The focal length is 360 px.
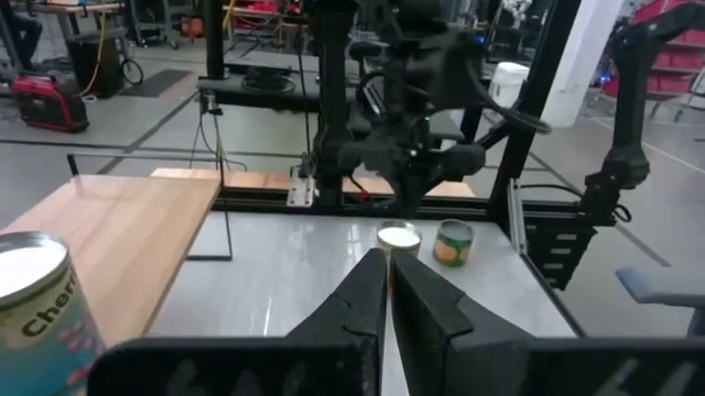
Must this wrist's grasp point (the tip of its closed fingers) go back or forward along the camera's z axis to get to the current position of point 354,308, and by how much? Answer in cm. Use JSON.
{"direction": "back", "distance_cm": 4.2}

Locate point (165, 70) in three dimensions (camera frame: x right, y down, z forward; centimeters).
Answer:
(-260.0, -179.0, 484.8)

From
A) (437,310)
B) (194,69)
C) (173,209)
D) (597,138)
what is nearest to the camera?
(437,310)

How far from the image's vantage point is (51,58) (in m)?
3.759

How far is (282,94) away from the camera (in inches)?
38.71

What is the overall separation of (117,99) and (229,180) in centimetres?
382.9

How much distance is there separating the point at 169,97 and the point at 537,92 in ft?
13.744

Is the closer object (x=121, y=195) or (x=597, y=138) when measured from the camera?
(x=121, y=195)

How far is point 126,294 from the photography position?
317mm

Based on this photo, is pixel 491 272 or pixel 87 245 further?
pixel 491 272

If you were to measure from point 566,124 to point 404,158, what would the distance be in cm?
439.1

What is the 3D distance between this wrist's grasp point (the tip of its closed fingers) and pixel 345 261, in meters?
0.507

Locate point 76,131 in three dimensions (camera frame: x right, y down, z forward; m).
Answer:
(-2.340, -0.588, 2.960)

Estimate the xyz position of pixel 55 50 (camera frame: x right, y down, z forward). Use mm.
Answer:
(-3228, -1632, 3802)

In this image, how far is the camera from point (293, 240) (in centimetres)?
64.5

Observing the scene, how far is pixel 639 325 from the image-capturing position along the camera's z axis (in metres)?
1.662

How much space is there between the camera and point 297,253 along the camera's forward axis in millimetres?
615

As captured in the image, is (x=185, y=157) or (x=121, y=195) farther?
(x=185, y=157)

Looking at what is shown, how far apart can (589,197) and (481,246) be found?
0.302 m

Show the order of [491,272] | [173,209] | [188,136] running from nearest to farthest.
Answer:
[173,209] < [491,272] < [188,136]

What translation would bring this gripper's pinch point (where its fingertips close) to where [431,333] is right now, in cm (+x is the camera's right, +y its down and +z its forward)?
(0.4, 0.5, -4.4)

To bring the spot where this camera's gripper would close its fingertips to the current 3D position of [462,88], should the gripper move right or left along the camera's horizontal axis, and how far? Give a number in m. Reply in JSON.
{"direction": "right", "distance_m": 0.098}

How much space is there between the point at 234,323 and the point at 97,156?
2.761 m

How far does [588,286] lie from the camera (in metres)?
1.868

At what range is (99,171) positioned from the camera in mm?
2412

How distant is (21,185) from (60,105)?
39.64 inches

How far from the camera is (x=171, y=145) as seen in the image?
2.878m
